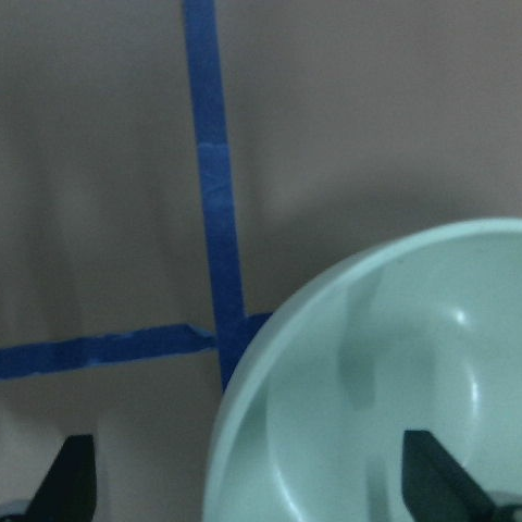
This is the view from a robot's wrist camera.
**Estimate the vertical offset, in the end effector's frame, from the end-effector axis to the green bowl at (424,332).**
0.035 metres up

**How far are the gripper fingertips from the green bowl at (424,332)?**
0.068 metres

